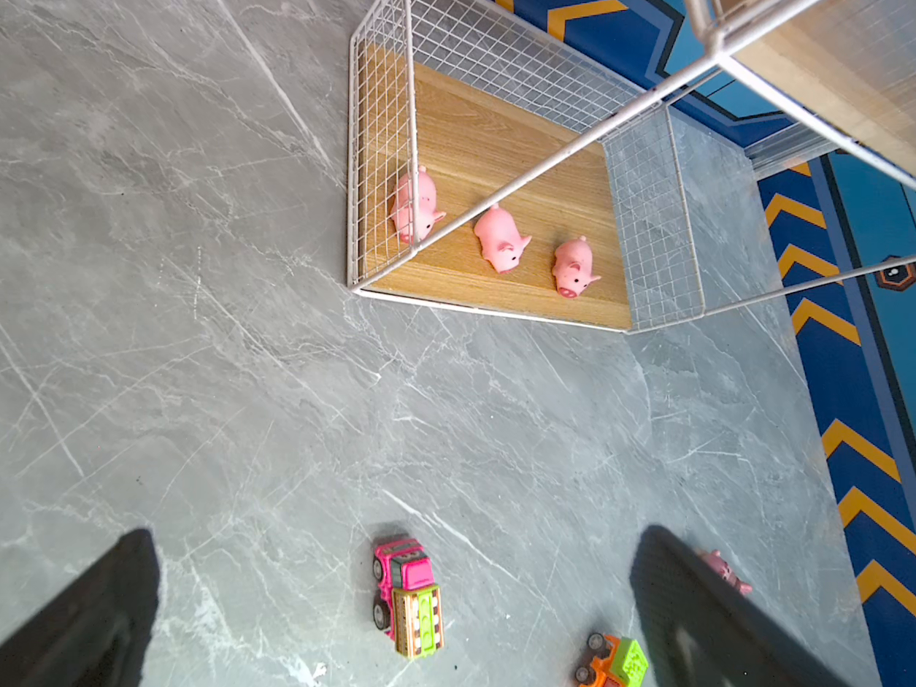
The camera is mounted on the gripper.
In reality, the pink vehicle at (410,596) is 3.8 cm wide.
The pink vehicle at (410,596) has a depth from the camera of 27.0 cm.
